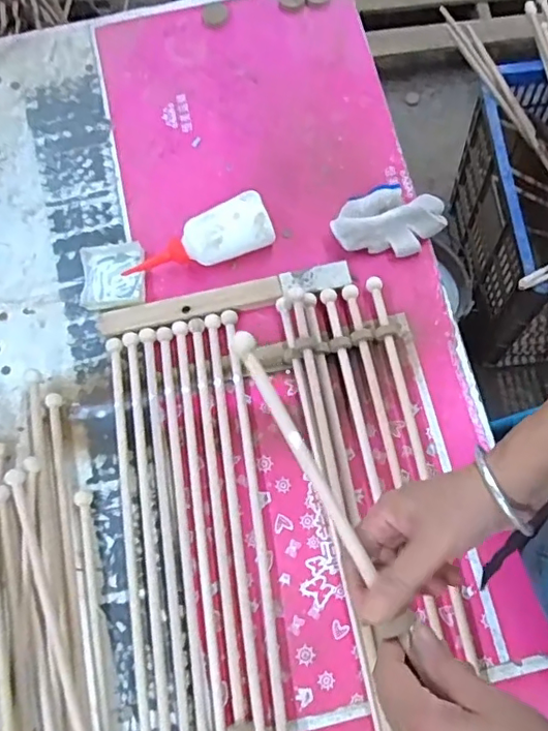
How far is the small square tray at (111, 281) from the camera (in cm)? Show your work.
Opposite edges: (110, 244), (110, 309)
Physical size ≈ 7.8 cm
Size in pixels = 309 - 244 = 65 px
Focal length ≈ 580 px
Distance from the camera = focal length × physical size / size in pixels = 580 × 7.8 / 65 = 69.6 cm
